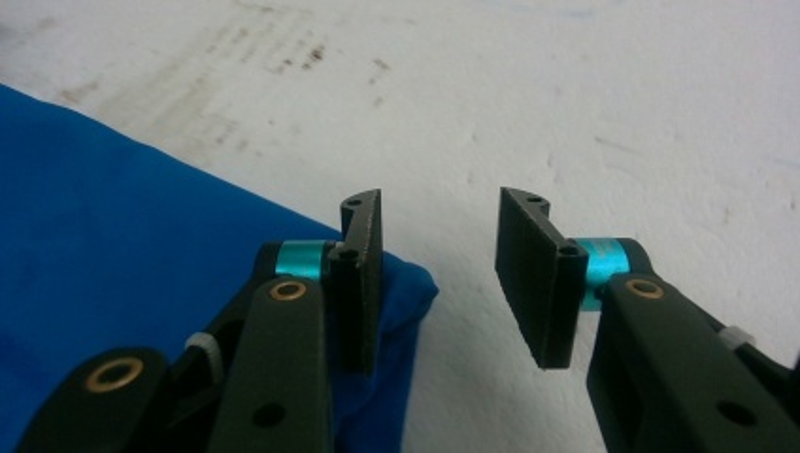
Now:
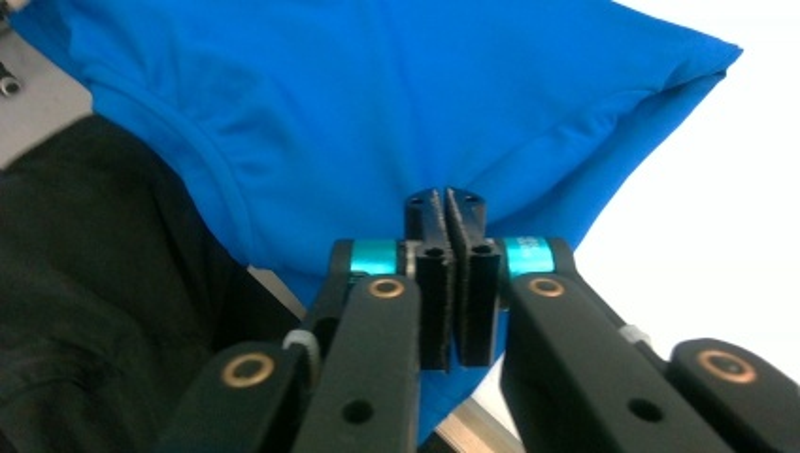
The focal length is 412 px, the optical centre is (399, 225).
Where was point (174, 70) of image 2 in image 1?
out of view
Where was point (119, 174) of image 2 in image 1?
out of view
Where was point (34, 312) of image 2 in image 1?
out of view
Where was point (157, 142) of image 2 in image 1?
out of view
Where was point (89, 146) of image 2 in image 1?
out of view
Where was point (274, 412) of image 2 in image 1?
on the gripper
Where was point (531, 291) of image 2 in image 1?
on the gripper
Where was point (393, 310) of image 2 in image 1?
on the gripper
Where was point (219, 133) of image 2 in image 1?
out of view
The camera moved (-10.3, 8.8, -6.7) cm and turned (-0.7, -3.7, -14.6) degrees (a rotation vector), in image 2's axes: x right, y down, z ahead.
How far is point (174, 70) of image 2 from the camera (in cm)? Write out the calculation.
Match in image 1: out of view, so can't triangulate
Depth by eye ~ 20.1 cm
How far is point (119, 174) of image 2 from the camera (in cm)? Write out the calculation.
Match in image 1: out of view, so can't triangulate
Depth by eye ~ 33.5 cm
